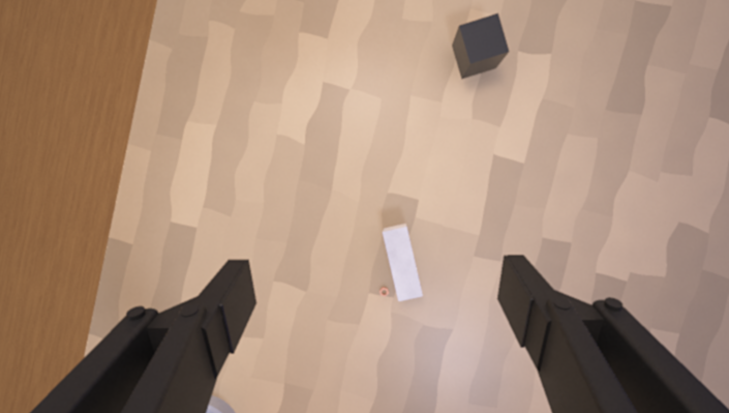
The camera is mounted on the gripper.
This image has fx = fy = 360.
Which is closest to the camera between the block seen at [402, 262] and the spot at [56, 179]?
the block seen at [402, 262]
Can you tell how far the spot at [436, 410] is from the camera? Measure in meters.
0.432 meters
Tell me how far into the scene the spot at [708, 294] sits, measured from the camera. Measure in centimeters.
39.5 centimeters
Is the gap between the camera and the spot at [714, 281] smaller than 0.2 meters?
no
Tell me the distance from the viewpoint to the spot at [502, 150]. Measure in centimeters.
41.1 centimeters
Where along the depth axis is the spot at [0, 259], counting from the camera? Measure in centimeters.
145.1 centimeters
